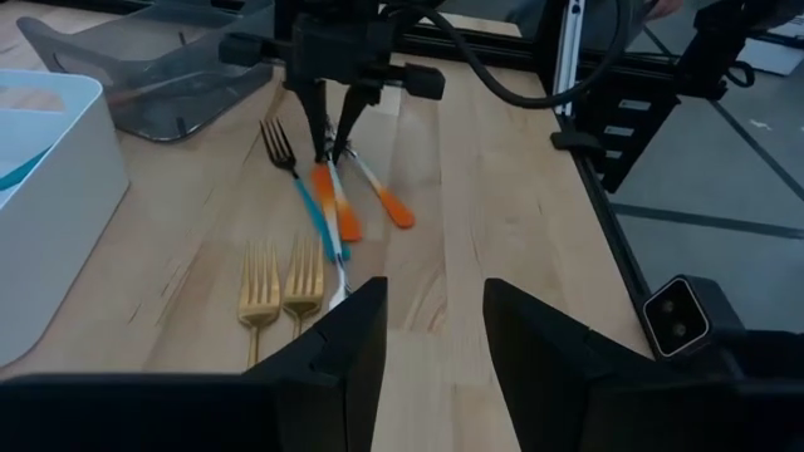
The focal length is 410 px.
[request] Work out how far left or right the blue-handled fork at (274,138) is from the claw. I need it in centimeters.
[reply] 14.0 cm to the left.
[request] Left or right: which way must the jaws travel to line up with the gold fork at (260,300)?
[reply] Left.
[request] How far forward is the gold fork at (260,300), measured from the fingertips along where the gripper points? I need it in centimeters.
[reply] About 14.7 cm.
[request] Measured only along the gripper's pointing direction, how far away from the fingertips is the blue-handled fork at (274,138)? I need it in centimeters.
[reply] About 31.0 cm.
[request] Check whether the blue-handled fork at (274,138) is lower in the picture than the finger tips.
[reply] No.
